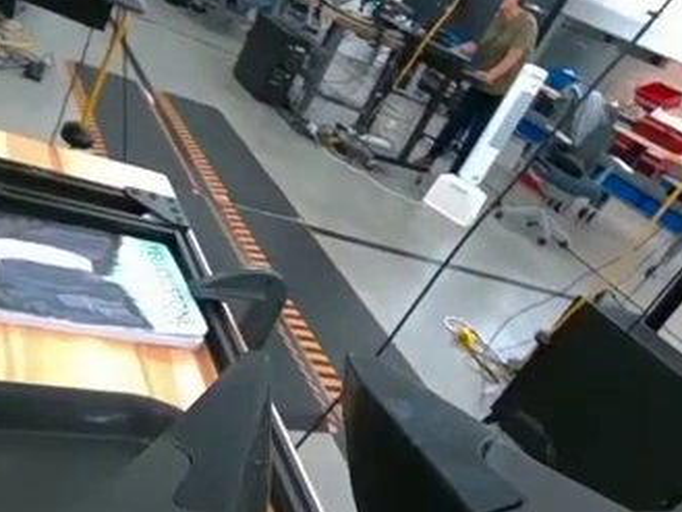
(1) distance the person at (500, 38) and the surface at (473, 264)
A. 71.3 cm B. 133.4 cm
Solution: B. 133.4 cm
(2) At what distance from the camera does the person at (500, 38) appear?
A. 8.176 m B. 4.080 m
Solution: B. 4.080 m
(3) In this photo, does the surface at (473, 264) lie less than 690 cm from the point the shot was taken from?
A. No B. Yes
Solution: B. Yes
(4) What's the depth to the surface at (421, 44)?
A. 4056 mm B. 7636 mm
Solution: A. 4056 mm
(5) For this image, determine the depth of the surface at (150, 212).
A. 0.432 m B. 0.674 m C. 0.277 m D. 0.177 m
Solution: B. 0.674 m
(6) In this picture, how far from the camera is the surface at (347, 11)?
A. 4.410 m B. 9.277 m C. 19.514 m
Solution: A. 4.410 m
